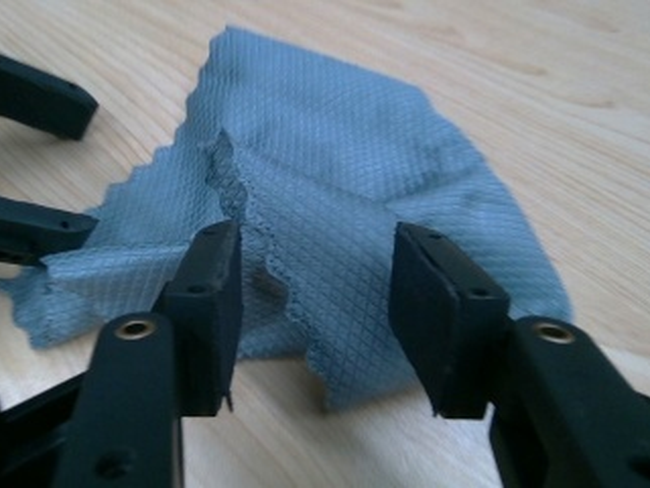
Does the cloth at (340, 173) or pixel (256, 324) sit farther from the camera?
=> cloth at (340, 173)
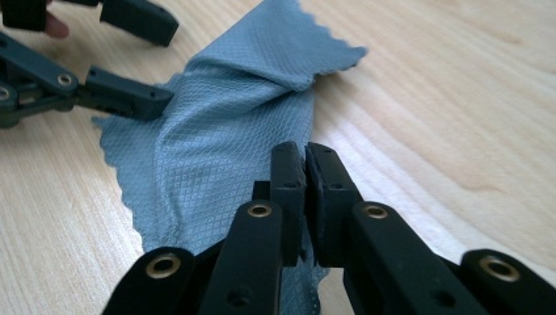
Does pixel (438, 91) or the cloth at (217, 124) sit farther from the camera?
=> pixel (438, 91)
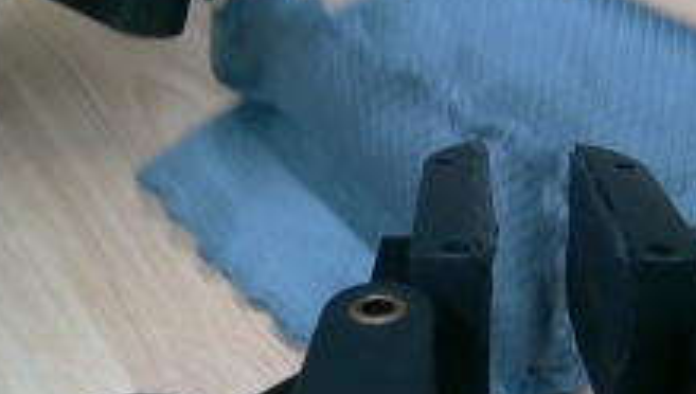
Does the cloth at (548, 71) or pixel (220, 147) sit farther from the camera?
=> pixel (220, 147)
